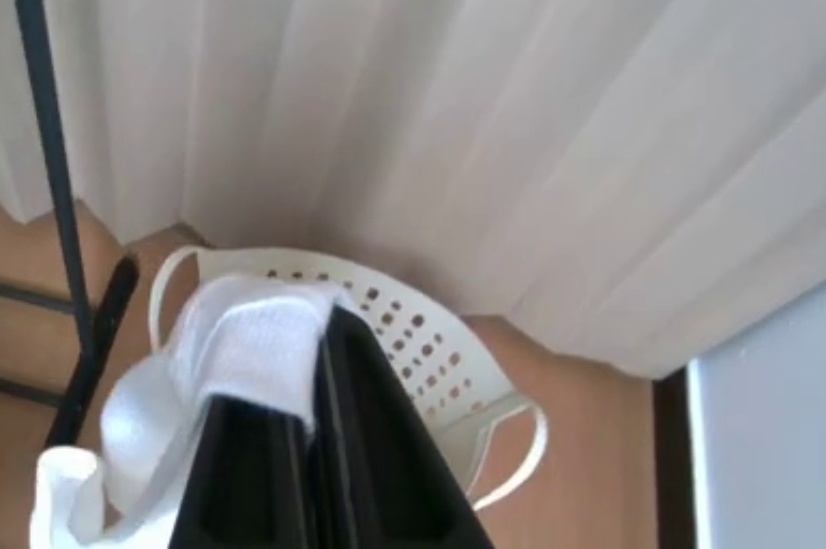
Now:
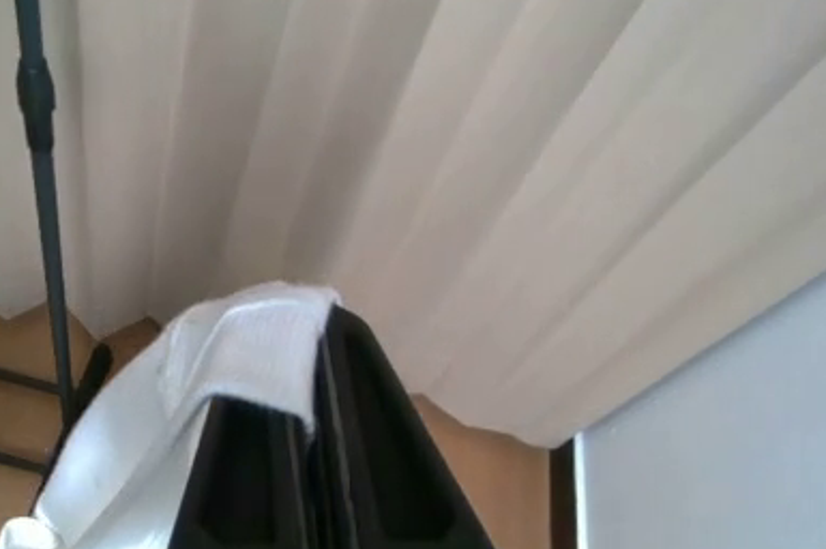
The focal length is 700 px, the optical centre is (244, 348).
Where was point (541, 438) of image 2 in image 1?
[643, 368]
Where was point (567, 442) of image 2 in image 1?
[677, 372]
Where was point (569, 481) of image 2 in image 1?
[683, 416]
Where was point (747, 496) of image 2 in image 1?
out of view
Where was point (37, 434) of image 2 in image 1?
[52, 359]
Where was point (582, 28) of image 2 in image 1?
out of view
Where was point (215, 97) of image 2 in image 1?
out of view
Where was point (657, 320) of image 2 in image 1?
out of view
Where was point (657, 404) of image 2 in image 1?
[809, 315]
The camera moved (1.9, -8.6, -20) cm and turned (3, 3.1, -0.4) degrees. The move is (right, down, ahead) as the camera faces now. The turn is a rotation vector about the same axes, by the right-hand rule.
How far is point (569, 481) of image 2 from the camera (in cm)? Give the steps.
Match in image 1: (683, 416)
Lens distortion: small
Without the rotation = (683, 416) rotated by (-3, -3.1, 0.4) degrees = (634, 453)
Parallax in x = 634 − 569 = 65 px
Pixels from centre = 634 − 244 = 390 px
Depth = (focal length × move right − pixels from centre × move ahead) / parallax = (700 × 1.9 − 390 × (-20)) / 65 = (1330 − (-7800)) / 65 = 9130 / 65 = 140.5 cm
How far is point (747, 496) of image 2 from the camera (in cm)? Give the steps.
Match in image 1: out of view, so can't triangulate
Depth ≈ 96.3 cm
